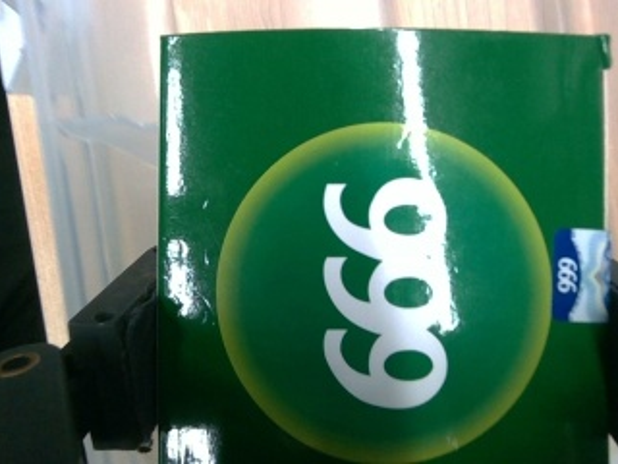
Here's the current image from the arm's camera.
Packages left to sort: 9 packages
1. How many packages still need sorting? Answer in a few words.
9 packages
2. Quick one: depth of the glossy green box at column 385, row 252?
70mm.
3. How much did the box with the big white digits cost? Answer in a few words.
Can't tell from the photo.
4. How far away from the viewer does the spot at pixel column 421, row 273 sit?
69mm.
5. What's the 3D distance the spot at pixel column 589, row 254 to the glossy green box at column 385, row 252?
36mm.
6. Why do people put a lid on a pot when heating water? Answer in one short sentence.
A lid keeps the heat in so the water boils sooner.
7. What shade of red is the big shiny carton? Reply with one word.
Green
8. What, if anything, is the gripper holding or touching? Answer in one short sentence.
The gripper appears to be holding a shiny green box between its black jaws.
